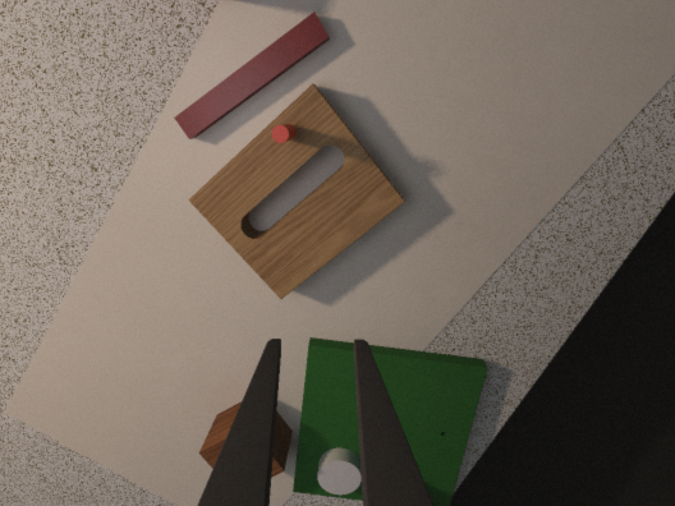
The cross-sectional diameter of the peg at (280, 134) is 1.0cm.
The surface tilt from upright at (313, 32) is 90°.
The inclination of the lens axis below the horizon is 73°.
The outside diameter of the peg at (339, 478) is 3.7cm.
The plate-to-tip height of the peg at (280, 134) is 3.6cm.
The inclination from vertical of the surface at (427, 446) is 90°.
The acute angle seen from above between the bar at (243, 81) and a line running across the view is 32°.
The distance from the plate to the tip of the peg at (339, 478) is 1.5cm.
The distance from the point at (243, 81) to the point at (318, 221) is 10.2cm.
